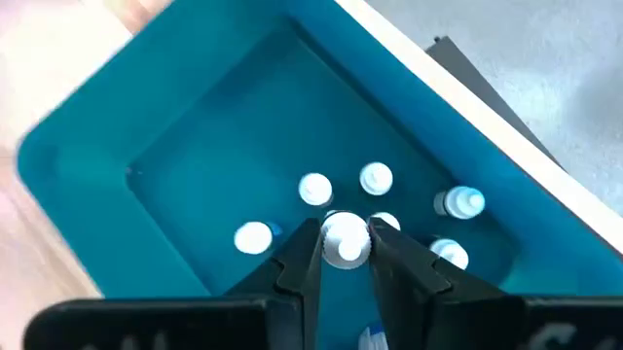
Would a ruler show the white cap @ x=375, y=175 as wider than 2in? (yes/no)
No
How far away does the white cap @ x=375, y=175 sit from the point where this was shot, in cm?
16.8cm
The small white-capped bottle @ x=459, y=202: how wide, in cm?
1.6cm
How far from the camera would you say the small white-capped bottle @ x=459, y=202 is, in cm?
16.2cm
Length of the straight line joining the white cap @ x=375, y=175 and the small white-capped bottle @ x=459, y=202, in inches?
1.8in
